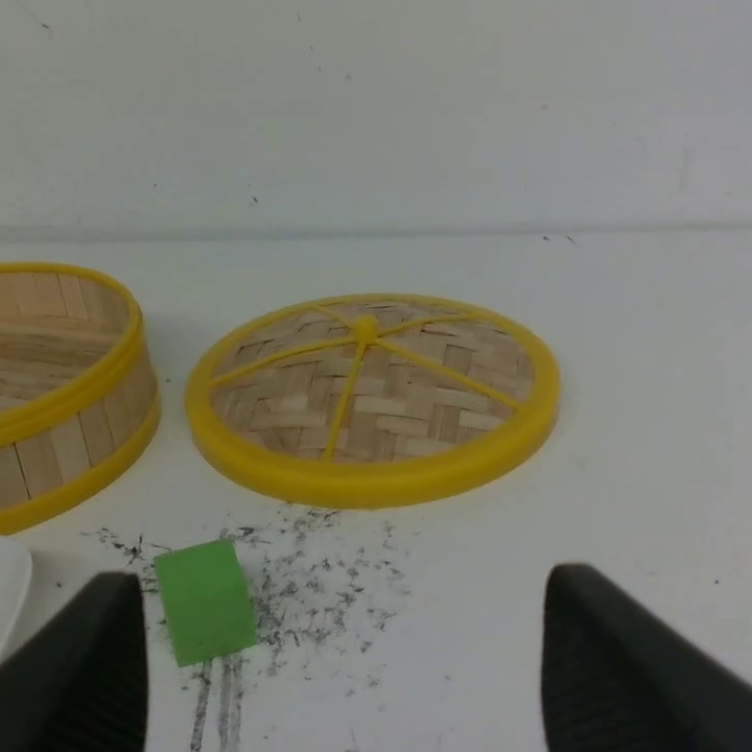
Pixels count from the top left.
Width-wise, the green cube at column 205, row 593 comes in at 3.4 cm.
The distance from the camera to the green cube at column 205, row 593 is 38.9 cm.
